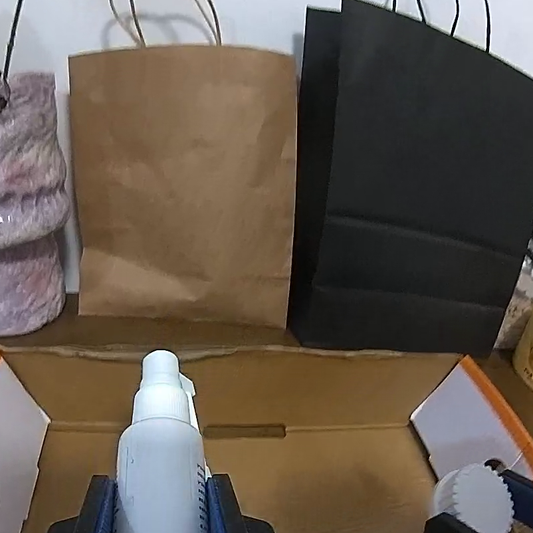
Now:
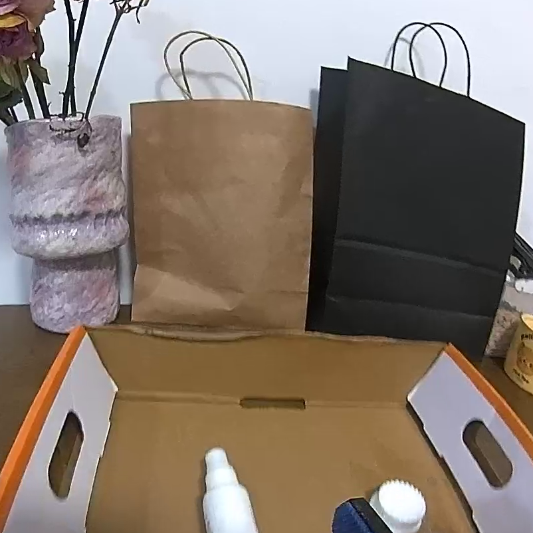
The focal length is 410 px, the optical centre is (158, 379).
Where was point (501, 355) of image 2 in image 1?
[509, 348]
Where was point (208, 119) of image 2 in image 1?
[163, 70]
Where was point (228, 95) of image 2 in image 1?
[190, 40]
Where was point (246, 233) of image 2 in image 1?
[213, 207]
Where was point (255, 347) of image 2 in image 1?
[220, 367]
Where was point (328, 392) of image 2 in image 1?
[315, 415]
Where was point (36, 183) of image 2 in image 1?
out of view
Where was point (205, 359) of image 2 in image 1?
hidden
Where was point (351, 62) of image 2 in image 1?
out of view
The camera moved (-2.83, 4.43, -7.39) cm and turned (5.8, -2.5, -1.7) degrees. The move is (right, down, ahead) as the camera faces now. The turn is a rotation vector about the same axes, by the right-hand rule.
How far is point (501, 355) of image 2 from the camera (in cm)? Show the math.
In image 1: (509, 348)
Lens distortion: too large to triangulate
Depth by eye ≈ 41.9 cm
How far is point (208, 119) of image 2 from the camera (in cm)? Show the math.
In image 1: (163, 70)
Lens distortion: too large to triangulate
Depth by eye ≈ 37.1 cm
